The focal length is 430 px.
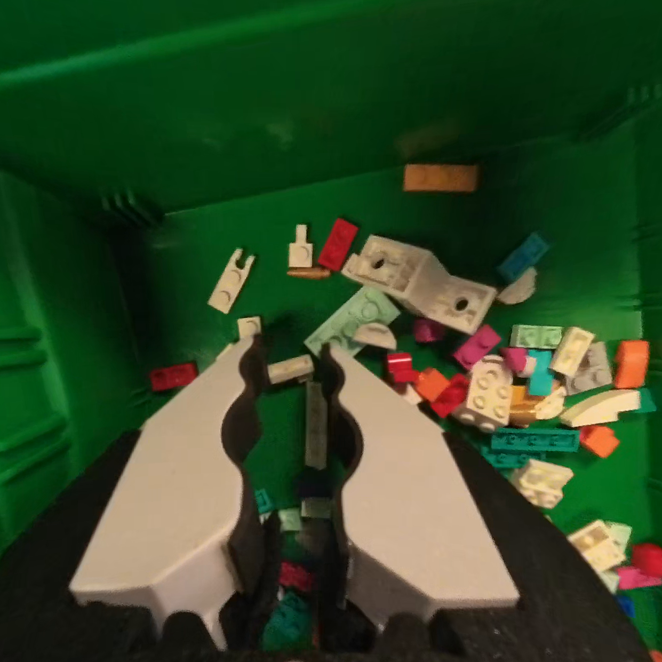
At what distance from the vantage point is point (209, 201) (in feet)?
0.504

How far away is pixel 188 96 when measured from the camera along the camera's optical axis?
99 mm

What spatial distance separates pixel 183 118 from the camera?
0.347ft

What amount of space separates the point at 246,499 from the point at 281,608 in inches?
4.59

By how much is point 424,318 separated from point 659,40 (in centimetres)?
8.5

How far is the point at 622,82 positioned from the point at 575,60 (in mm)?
26

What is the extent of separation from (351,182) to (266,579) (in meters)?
0.149

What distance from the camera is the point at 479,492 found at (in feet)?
0.262

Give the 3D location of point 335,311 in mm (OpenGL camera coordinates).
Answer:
(0, 5, -160)

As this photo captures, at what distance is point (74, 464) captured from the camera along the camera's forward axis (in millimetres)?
106

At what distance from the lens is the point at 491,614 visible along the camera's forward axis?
58 millimetres

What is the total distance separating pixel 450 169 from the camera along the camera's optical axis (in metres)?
0.159

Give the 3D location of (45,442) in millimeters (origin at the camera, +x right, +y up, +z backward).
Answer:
(-71, -28, -97)

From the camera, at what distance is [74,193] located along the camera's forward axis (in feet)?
0.412

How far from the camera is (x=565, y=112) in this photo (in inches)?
5.79

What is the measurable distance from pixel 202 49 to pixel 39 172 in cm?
5.7

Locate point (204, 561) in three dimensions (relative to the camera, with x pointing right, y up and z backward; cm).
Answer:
(-2.0, -3.7, -6.2)

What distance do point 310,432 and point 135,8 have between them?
0.123m
